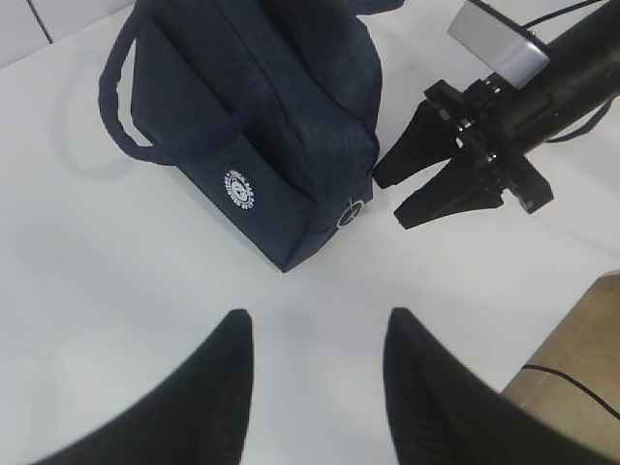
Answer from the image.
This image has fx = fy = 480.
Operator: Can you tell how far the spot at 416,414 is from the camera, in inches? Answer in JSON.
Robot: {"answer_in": 3.5}
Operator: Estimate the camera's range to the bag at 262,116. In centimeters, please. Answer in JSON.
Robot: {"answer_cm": 28.3}
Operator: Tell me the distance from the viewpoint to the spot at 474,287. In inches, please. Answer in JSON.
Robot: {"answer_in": 16.9}
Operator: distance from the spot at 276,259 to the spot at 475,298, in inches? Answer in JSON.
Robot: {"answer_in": 7.1}
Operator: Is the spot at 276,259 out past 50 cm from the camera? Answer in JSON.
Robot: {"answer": false}
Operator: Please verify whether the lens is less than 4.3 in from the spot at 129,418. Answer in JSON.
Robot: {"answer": true}
